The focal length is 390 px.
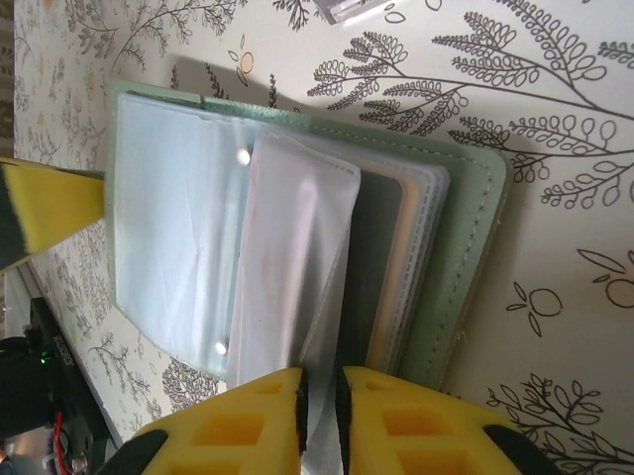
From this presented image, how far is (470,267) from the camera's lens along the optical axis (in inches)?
3.26

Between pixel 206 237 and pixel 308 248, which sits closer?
pixel 308 248

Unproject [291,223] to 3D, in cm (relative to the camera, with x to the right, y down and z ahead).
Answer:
(-0.7, -0.3, 9.0)

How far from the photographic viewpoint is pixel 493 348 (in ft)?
0.275

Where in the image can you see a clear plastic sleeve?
(286, 247)

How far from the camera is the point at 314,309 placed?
0.090 m

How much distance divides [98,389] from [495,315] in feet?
0.971

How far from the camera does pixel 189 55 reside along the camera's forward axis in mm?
164

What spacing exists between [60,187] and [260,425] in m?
0.143

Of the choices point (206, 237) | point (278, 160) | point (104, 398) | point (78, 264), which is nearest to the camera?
point (278, 160)

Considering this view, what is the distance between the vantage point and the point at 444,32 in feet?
0.286

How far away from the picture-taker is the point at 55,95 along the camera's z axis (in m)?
0.315

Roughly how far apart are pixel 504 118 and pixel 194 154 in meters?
0.092

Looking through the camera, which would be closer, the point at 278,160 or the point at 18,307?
the point at 278,160

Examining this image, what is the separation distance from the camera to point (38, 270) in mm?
398

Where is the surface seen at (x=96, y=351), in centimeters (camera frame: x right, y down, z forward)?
(-16.2, 8.3, 27.8)

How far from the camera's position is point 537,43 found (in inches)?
2.93
